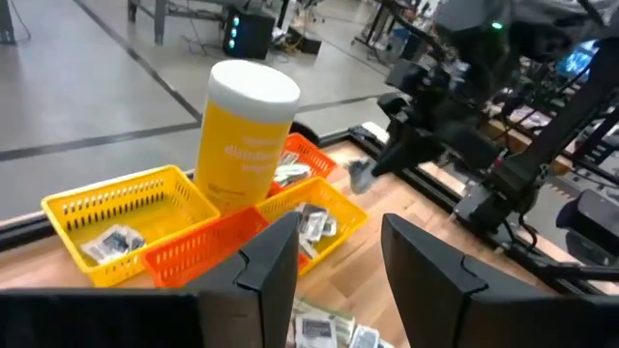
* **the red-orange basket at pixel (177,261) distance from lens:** 14 inches
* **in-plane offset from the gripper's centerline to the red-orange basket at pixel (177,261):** 7 inches left and 6 inches down
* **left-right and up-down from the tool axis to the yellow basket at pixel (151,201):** 9 inches left and 5 inches down
